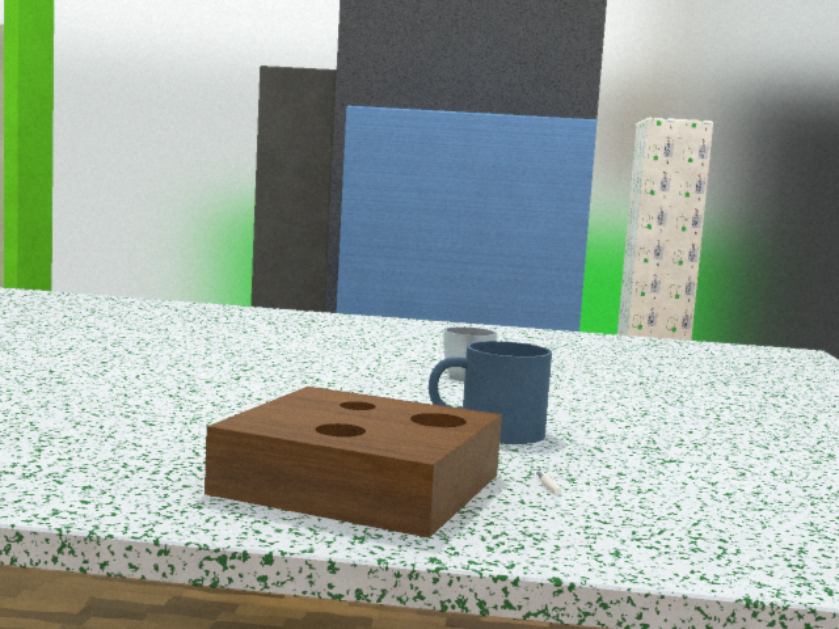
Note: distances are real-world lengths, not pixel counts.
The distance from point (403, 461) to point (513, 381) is 27.3 centimeters.
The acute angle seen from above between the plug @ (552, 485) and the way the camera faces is 13 degrees.
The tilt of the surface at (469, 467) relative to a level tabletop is 90 degrees.
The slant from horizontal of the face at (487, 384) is 90 degrees.
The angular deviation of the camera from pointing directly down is 82 degrees.
